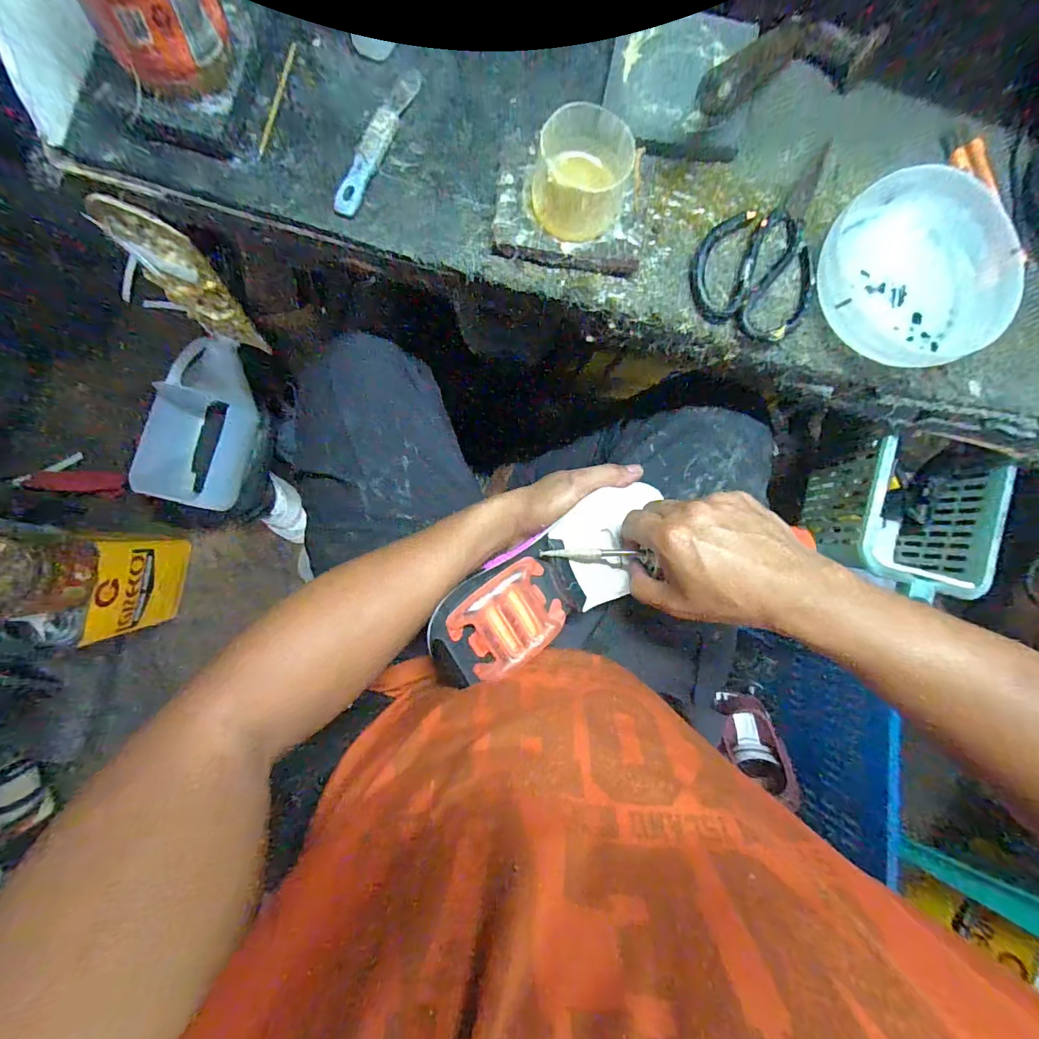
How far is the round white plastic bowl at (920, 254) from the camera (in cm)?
36.9
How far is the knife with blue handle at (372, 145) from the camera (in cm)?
35.1
